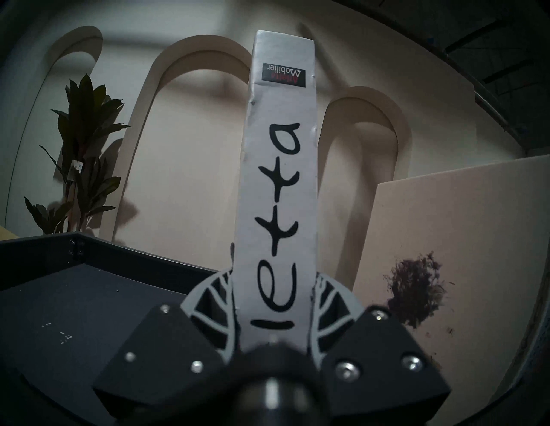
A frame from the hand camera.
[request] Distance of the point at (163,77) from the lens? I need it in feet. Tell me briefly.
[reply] 4.8ft or so.
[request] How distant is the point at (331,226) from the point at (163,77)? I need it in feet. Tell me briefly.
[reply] It's about 5.9ft.
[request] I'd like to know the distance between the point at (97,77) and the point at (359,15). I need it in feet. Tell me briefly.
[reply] Best guess: 7.3ft.
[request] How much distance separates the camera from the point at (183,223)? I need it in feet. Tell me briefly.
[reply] Depth: 5.0ft.
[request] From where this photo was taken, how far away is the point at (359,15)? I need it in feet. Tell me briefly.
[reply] I'd estimate 5.0ft.
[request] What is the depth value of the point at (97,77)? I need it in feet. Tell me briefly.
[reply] 4.0ft, roughly.
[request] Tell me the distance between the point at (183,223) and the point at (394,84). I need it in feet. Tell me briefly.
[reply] About 6.6ft.
